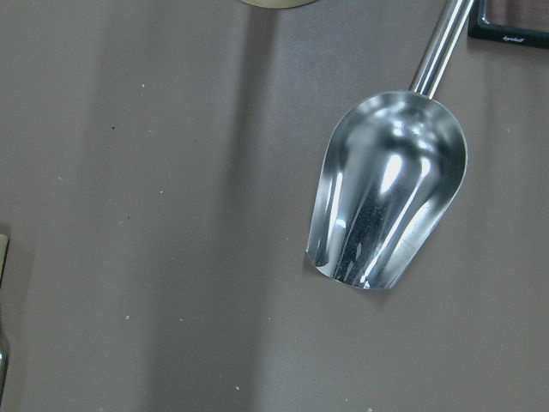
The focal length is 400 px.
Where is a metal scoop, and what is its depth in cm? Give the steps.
Pixel: (390, 197)
Edges: (341, 119), (467, 161)
Apparent span = √((467 − 341)² + (161 − 119)²) = 133 px
Real span ≈ 9.3 cm
Distance = focal length × real span ÷ apparent span = 400 × 9.3 ÷ 133 = 28.0 cm
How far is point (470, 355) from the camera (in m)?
0.31
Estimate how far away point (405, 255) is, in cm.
29.1
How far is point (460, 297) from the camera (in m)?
0.31
